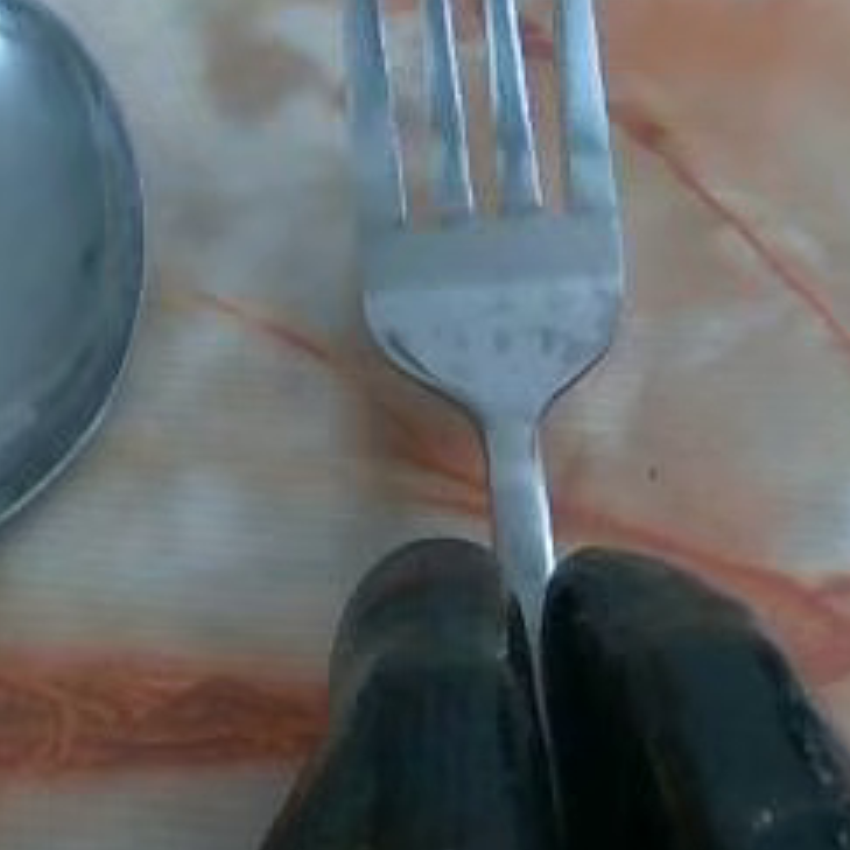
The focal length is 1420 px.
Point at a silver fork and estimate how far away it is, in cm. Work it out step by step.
Location: (491, 306)
Opposite edges: (361, 246), (616, 225)
Size in the image = √((616 - 361)² + (246 - 225)²) = 256 px
True size ≈ 2.2 cm
Depth = focal length · true size / size in the image = 1420 · 2.2 / 256 = 12.2 cm
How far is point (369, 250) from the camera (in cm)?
12.5
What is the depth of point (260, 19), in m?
0.169
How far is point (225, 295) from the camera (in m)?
0.138
